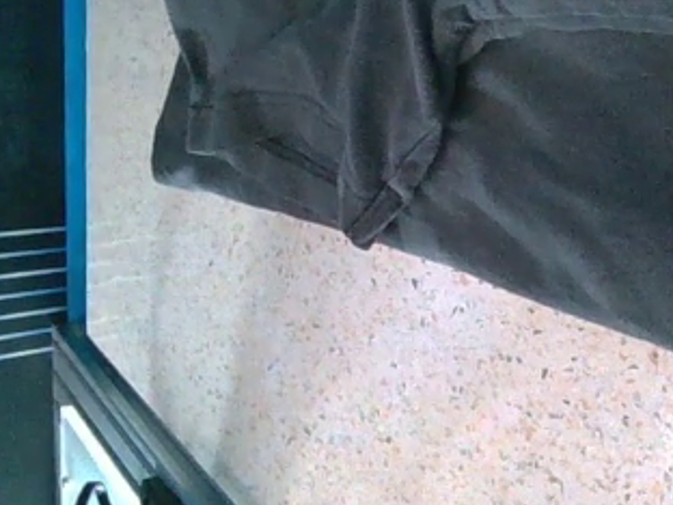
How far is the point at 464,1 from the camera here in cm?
28.5

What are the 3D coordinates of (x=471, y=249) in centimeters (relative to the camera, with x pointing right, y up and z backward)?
(4.8, 0.1, -29.7)

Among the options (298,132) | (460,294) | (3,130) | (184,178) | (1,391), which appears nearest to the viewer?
(460,294)

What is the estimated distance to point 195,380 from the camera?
533 mm

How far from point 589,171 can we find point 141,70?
362mm

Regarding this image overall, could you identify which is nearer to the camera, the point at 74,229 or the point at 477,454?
the point at 477,454

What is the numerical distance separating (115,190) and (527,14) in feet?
1.32

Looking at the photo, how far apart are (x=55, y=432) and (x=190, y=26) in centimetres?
53.2

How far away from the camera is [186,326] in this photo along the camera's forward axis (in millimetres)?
532

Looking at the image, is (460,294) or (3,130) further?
(3,130)

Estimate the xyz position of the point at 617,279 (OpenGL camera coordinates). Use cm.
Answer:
(8.1, -0.8, -23.4)

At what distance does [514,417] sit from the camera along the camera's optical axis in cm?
29.8

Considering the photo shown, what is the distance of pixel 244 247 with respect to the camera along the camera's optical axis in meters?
0.46

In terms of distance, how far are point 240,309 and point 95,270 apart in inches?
9.22

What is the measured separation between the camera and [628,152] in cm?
24.1

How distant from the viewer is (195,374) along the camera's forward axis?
1.745ft

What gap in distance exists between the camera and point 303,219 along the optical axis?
0.39 metres

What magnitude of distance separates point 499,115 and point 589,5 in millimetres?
51

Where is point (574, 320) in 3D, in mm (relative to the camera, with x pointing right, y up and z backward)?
(78, -22, -269)

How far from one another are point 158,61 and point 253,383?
0.659ft

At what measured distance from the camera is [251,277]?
453 mm

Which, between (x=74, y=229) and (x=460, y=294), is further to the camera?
(x=74, y=229)

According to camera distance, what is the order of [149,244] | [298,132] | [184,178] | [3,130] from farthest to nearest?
1. [3,130]
2. [149,244]
3. [184,178]
4. [298,132]
